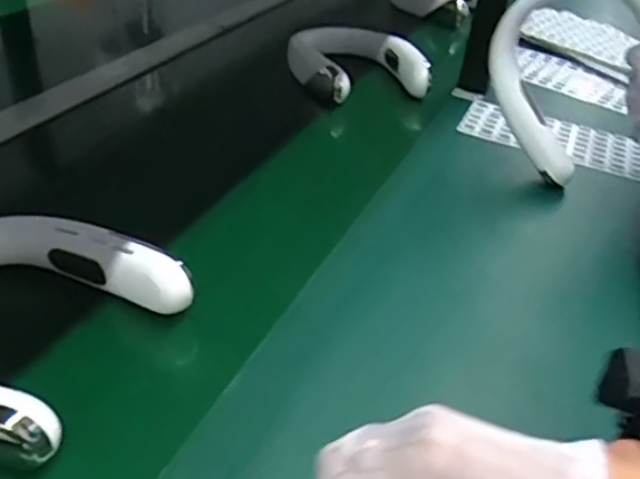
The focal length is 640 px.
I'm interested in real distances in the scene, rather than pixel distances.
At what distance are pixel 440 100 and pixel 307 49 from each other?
0.21 metres

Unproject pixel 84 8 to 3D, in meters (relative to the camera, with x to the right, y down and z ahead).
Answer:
(-0.690, -0.677, 1.877)

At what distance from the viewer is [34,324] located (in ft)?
1.73

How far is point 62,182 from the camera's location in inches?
61.12

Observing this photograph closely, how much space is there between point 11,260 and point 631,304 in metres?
0.55

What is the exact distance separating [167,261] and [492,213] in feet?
1.35

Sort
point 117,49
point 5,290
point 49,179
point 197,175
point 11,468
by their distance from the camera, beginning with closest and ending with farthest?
1. point 11,468
2. point 5,290
3. point 49,179
4. point 117,49
5. point 197,175

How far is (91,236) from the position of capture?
51.0cm

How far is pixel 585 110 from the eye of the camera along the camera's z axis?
942 mm

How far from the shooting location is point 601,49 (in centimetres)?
114.2

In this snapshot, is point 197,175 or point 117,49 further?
point 197,175

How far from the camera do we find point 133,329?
1.784 ft

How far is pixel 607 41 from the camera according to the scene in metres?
1.16

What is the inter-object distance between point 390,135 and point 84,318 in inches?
20.60

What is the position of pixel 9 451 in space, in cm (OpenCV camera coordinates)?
(-18.4, 12.6, 38.0)

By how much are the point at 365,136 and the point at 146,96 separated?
1347 millimetres

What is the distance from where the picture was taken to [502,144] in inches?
31.38

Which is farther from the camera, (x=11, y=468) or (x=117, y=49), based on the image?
(x=117, y=49)

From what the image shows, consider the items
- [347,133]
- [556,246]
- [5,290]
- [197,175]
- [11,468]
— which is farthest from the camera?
[197,175]

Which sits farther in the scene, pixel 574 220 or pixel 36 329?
pixel 574 220

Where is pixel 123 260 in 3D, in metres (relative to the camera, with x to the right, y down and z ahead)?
(-0.152, 0.016, 0.496)

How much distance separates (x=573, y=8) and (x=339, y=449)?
1168mm

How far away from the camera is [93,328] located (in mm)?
540
